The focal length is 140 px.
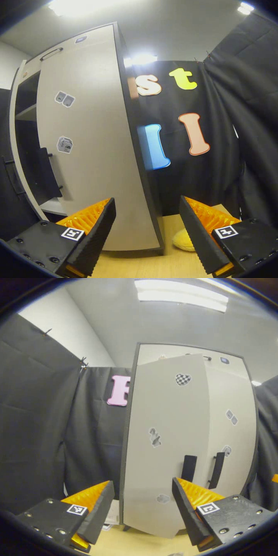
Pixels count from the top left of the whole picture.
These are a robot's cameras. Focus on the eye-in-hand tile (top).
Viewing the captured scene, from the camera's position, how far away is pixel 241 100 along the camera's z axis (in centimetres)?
65.4

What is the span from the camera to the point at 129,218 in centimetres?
28.9

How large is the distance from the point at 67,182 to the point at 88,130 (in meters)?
0.15

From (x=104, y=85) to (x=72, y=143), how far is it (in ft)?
0.56

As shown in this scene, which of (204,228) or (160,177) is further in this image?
(160,177)

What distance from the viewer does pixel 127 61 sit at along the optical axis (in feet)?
1.13

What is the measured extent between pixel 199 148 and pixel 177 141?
0.554 ft

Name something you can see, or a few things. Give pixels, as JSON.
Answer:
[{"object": "wooden table", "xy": [137, 269]}]

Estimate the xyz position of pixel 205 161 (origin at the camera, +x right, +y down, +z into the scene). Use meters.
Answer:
(0.462, 0.175, 0.818)

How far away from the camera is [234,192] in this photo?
0.74 m

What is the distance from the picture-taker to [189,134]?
0.83 m

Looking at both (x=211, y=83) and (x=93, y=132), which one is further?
(x=211, y=83)

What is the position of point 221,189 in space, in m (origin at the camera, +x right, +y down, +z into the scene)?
(0.613, 0.425, 0.775)

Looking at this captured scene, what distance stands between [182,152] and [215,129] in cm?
34.3

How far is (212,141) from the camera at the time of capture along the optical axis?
847 mm

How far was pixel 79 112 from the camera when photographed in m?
0.28

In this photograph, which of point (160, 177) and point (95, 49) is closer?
point (95, 49)

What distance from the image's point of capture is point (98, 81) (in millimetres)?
282
